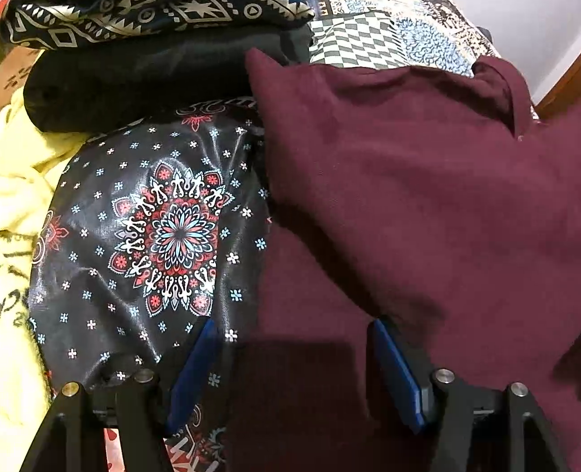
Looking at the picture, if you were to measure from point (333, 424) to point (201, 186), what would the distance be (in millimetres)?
160

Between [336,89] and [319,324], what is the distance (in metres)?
0.142

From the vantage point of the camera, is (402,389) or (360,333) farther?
(360,333)

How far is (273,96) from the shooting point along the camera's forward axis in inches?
5.44

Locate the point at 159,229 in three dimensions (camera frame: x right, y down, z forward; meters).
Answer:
(-0.085, -0.005, 0.165)

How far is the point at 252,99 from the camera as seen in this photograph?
217 millimetres

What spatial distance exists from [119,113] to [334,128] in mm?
167

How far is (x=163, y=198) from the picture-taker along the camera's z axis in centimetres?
17.0

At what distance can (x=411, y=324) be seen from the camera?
4.40 inches

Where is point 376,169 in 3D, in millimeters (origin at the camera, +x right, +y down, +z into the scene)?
(46, -36, 140)

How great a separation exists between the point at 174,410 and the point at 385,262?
0.336ft

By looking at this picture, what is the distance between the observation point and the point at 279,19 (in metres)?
0.144

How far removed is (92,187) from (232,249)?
4.56 inches

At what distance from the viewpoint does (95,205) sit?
149mm

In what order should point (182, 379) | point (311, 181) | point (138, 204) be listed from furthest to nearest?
1. point (138, 204)
2. point (311, 181)
3. point (182, 379)

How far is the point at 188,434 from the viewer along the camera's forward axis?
0.400 ft

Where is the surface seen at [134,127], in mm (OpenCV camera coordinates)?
(-125, -88, 183)

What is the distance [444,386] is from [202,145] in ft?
0.655

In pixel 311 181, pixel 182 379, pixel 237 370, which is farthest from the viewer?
pixel 311 181

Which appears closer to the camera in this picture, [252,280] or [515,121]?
[252,280]

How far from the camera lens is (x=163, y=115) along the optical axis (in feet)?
0.624

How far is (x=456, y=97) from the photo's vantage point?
0.604 ft

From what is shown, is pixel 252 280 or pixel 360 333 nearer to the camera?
pixel 360 333
